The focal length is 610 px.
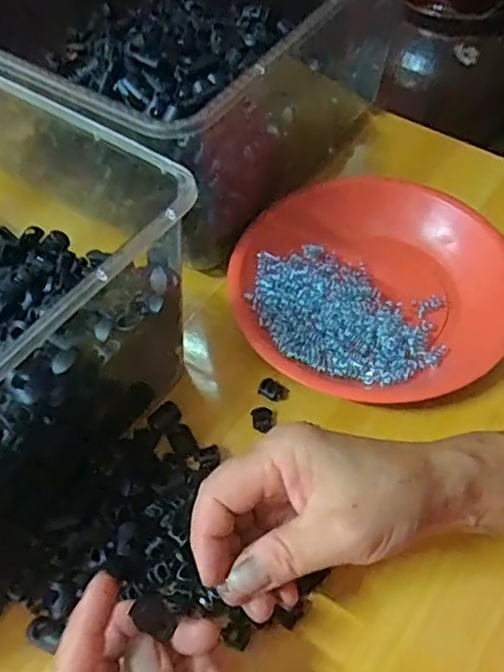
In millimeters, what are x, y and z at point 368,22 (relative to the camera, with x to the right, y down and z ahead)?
(184, -471, 996)

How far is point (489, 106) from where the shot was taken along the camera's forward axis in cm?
118.8

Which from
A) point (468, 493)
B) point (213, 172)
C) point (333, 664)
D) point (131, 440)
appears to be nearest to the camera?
point (468, 493)

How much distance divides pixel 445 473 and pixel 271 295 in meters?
0.196

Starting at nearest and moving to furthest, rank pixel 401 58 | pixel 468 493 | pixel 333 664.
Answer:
pixel 468 493
pixel 333 664
pixel 401 58

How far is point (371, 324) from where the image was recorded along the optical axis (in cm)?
40.4

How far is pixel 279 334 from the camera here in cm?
40.2

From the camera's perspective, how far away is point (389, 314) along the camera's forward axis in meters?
0.410

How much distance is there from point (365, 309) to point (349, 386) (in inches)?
2.58

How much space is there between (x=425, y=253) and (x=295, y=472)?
26.9cm

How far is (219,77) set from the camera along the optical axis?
1.466 ft

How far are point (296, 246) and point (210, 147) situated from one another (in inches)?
3.84

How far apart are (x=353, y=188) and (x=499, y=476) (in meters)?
0.271

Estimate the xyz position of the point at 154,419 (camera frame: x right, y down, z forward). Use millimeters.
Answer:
(-59, 55, 380)

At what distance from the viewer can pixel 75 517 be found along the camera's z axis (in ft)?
1.079

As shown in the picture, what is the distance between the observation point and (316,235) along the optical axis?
47.3 centimetres

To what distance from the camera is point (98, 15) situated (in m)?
0.602

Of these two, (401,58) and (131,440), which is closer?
(131,440)

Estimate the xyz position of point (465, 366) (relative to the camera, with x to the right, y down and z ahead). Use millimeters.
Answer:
(138, 22, 381)

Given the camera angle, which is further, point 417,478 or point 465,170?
point 465,170

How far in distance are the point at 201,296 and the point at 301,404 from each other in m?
0.124

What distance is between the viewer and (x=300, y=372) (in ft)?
1.227

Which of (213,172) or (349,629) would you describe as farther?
(213,172)
